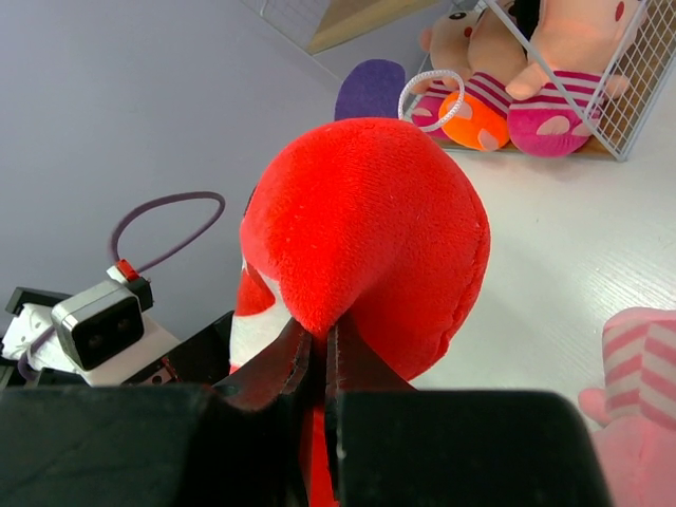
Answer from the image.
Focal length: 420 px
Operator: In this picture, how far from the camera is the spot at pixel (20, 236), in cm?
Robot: It's 68.3 centimetres away.
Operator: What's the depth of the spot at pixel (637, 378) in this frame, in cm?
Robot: That's 26.9 centimetres.
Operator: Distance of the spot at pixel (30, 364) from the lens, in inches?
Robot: That's 17.6 inches.
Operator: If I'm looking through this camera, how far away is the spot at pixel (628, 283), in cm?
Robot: The spot at pixel (628, 283) sits about 35.8 centimetres away.
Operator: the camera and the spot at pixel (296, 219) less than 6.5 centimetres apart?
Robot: nope
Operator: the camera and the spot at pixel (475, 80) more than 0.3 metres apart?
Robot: yep
